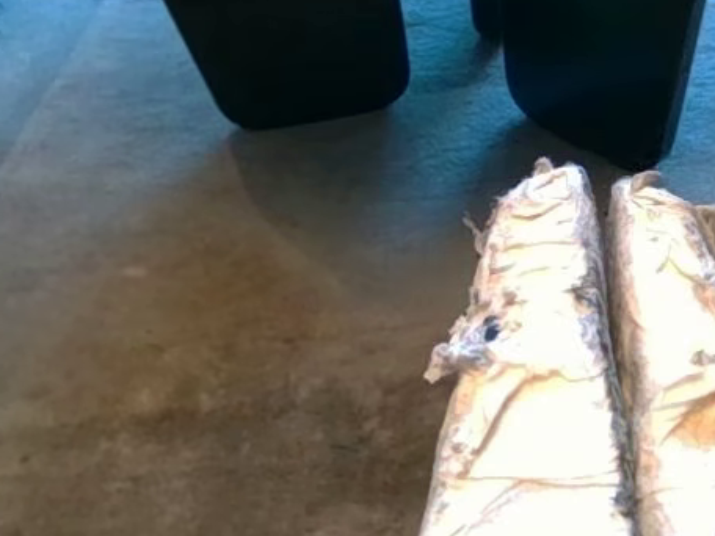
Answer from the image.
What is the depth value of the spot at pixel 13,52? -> 156 cm
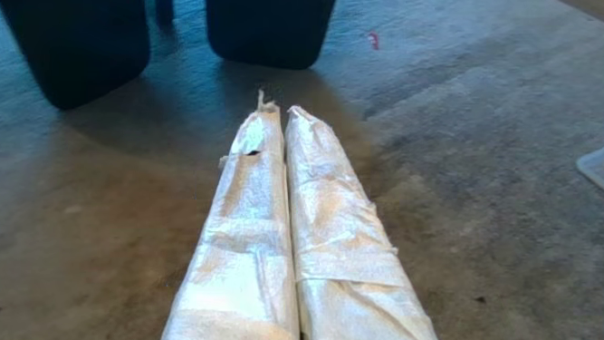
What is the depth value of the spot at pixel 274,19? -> 115 cm
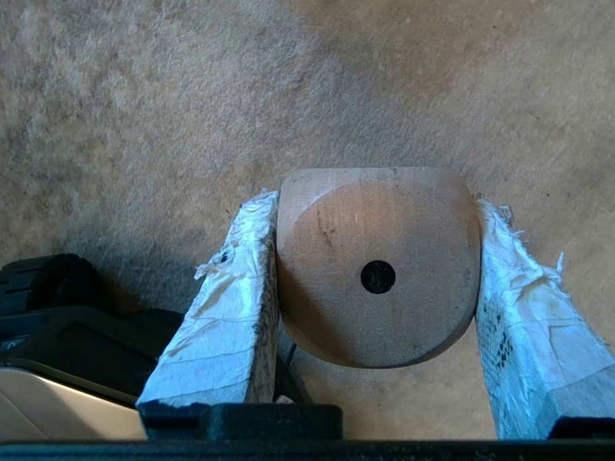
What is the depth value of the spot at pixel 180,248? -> 51 cm
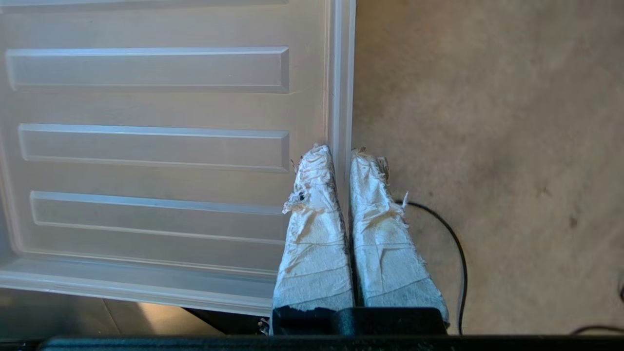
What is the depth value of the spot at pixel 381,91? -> 51 cm
